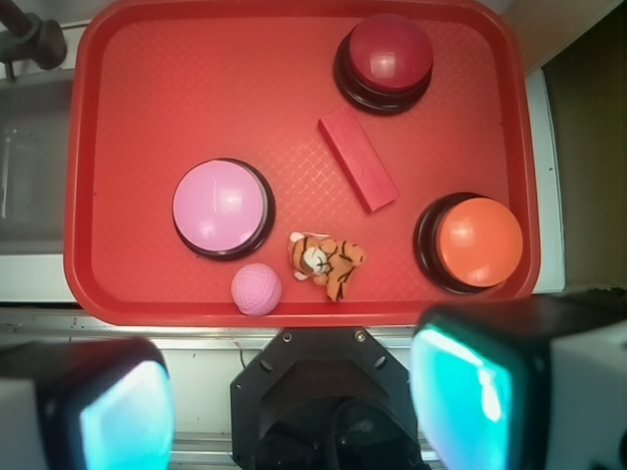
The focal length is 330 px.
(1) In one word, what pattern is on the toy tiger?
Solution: Stripes
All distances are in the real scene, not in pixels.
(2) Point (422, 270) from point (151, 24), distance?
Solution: 33.6 centimeters
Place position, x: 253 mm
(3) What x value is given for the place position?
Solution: 253 mm
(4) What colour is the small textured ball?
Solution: The small textured ball is pink.
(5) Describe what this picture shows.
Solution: A tray seen from above holds three large push buttons, a rectangular block, a small ball and a toy animal figure, with parts of a gripper at the bottom edge.
